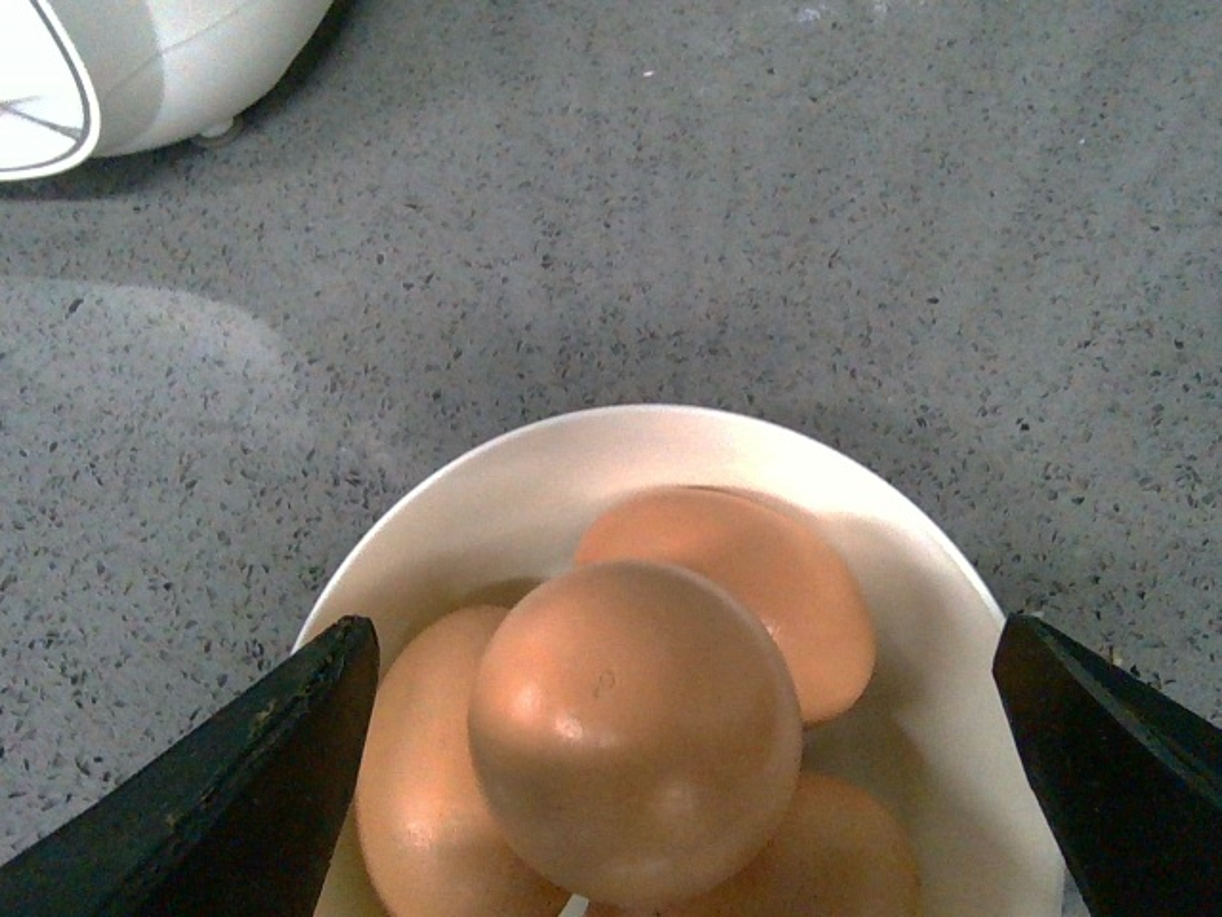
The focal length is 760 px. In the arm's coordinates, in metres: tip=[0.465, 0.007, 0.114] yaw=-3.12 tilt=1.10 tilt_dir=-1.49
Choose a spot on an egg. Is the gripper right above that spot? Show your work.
Egg: pixel (638, 725)
Where the gripper would land: (672, 638)
Error right in the image ≈ -0.003 m
Error up in the image ≈ -0.015 m
Image right, in the arm's axes = (cos(yaw), sin(yaw)) = (cos(-3.12), sin(-3.12)) = (-1.000, -0.022)
Image up, in the arm's axes = (-sin(yaw), cos(yaw)) = (0.022, -1.000)
Move = error right * image right + error up * image up = -0.003 * (-1.000, -0.022) + (-0.015) * (0.022, -1.000) = (0.003, 0.015) m
Goal = tip + move = (0.465, 0.007) + (0.003, 0.015) = (0.468, 0.022) m
Length of the move = sqrt(0.003^2 + 0.015^2) = 0.015 m
Lined up (within 0.02 m)? 0.015 < 0.02, so yes
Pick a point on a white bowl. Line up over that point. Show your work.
White bowl: pixel (493, 524)
Where the gripper would land: (672, 638)
Error right in the image ≈ -0.032 m
Error up in the image ≈ 0.032 m
Image right, in the arm's axes = (cos(yaw), sin(yaw)) = (cos(-3.12), sin(-3.12)) = (-1.000, -0.022)
Image up, in the arm's axes = (-sin(yaw), cos(yaw)) = (0.022, -1.000)
Move = error right * image right + error up * image up = -0.032 * (-1.000, -0.022) + 0.032 * (0.022, -1.000) = (0.033, -0.031) m
Goal = tip + move = (0.465, 0.007) + (0.033, -0.031) = (0.498, -0.024) m
Length of the move = sqrt(0.033^2 + (-0.031)^2) = 0.045 m
Already lined up (within 0.02 m)? 0.045 >= 0.02, so no
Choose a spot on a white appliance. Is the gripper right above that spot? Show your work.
White appliance: pixel (104, 77)
Where the gripper would land: (672, 638)
Error right in the image ≈ -0.145 m
Error up in the image ≈ 0.157 m
Image right, in the arm's axes = (cos(yaw), sin(yaw)) = (cos(-3.12), sin(-3.12)) = (-1.000, -0.022)
Image up, in the arm's axes = (-sin(yaw), cos(yaw)) = (0.022, -1.000)
Move = error right * image right + error up * image up = -0.145 * (-1.000, -0.022) + 0.157 * (0.022, -1.000) = (0.148, -0.154) m
Goal = tip + move = (0.465, 0.007) + (0.148, -0.154) = (0.613, -0.147) m
Length of the move = sqrt(0.148^2 + (-0.154)^2) = 0.214 m
Lined up (within 0.02 m)? 0.214 >= 0.02, so no
